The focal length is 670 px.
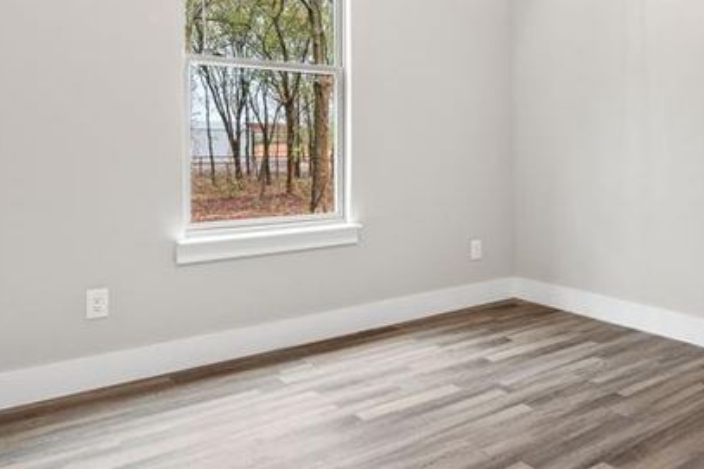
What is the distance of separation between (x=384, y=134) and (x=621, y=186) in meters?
1.37

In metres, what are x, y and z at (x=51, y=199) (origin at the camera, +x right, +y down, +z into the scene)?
(-1.15, -0.16, 3.06)

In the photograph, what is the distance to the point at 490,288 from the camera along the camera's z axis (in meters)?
4.26

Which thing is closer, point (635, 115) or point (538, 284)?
point (635, 115)

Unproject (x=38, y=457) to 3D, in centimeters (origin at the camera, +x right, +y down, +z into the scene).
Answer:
(-95, 70, 258)

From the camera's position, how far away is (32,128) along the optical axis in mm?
2999

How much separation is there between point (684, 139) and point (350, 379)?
2.00 metres

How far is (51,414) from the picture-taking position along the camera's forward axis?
2.95m

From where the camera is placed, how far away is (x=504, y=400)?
2.69 meters

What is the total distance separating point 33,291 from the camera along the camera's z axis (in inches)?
121

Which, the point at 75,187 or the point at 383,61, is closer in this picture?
the point at 75,187

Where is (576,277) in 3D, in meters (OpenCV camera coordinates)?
(1.36, 0.26, 3.88)

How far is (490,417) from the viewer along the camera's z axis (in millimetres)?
2542

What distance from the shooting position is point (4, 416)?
117 inches

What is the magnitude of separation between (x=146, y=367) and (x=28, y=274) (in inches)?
24.0

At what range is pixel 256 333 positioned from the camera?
352 centimetres

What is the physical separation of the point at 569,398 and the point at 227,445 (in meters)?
1.26

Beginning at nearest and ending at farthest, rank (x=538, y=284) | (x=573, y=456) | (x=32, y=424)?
(x=573, y=456)
(x=32, y=424)
(x=538, y=284)

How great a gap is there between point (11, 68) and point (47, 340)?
1.08 m

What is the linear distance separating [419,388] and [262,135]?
1.52 metres

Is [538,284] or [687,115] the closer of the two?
[687,115]

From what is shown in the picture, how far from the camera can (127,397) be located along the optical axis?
3076 millimetres

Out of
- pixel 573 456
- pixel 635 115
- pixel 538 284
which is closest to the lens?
pixel 573 456
